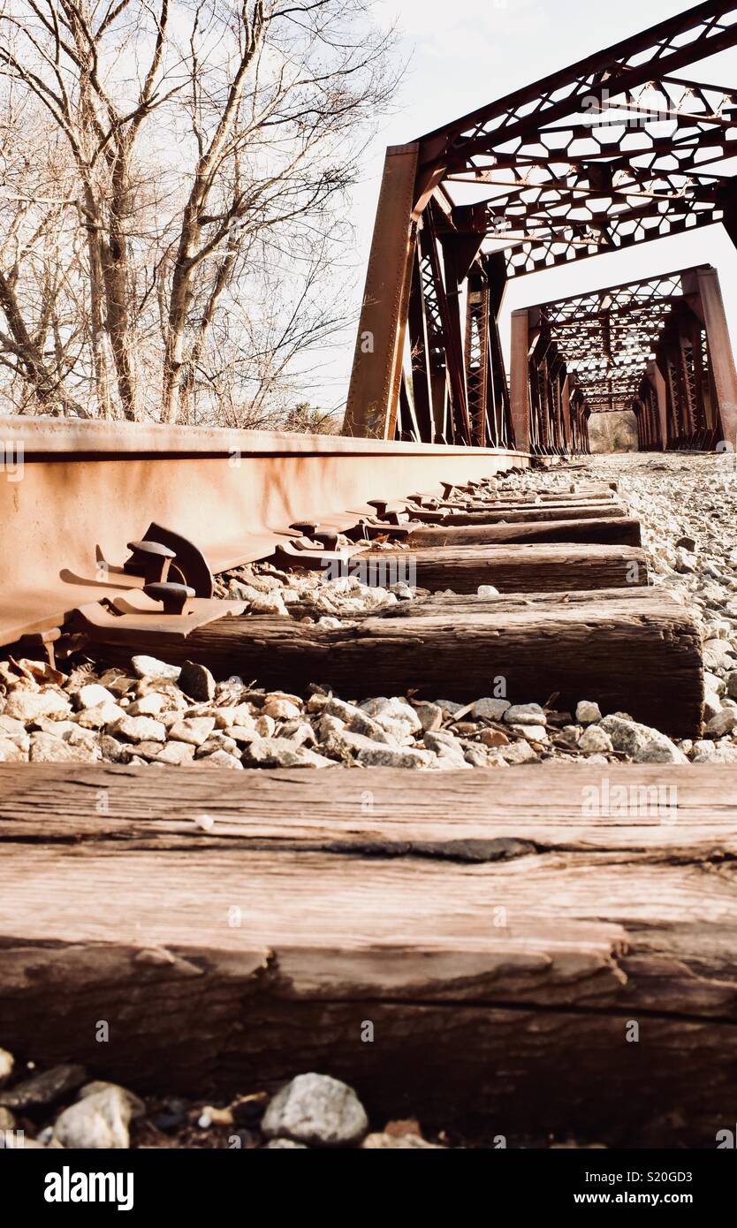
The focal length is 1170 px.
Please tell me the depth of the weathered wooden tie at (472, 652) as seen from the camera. around 1055 millimetres
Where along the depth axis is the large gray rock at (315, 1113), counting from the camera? around 558 millimetres
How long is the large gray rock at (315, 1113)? around 48 millimetres
